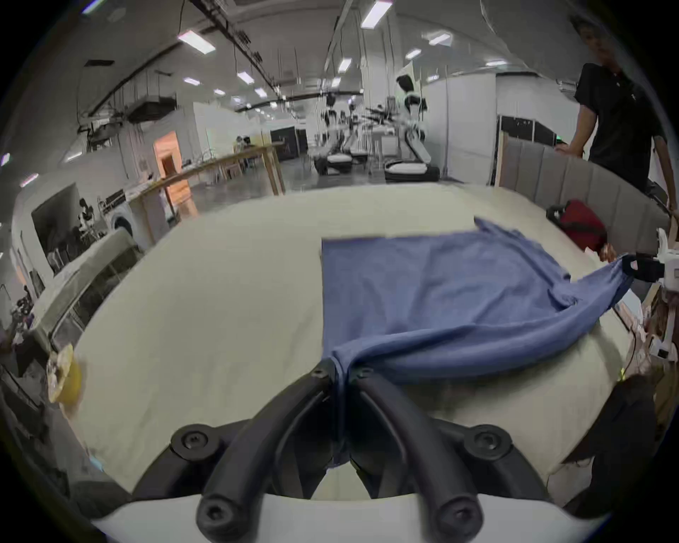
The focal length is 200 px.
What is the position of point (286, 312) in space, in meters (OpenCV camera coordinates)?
(-0.092, 0.069, 0.337)

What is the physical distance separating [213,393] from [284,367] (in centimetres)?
11.9

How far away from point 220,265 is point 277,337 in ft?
1.073

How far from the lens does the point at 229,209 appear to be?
3.089 ft

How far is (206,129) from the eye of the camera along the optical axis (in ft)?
14.795

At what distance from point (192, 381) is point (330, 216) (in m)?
0.596

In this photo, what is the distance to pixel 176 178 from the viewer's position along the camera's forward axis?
1322 millimetres

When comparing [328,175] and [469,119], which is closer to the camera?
[469,119]

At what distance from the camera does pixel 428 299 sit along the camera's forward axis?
1.043 ft

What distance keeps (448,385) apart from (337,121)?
12.654 ft

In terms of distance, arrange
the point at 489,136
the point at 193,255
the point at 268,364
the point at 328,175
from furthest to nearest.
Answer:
the point at 328,175 > the point at 489,136 > the point at 193,255 > the point at 268,364

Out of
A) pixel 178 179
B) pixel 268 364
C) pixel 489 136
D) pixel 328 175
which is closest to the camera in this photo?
pixel 268 364

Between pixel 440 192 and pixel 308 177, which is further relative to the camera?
pixel 308 177

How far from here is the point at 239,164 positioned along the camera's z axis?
5.196 metres

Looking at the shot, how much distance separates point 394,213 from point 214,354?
0.636 metres

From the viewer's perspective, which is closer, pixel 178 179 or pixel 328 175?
pixel 178 179

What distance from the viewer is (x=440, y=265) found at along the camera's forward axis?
0.386 m

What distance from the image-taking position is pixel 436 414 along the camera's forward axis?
0.182 metres

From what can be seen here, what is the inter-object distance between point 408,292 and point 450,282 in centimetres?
9.3

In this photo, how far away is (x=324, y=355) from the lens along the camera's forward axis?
0.261 metres

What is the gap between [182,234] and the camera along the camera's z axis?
30.74 inches

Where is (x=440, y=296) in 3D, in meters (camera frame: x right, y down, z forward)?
(0.174, 0.042, 0.320)

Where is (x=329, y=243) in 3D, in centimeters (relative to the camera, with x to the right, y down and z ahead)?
(-2.6, -7.1, 49.5)
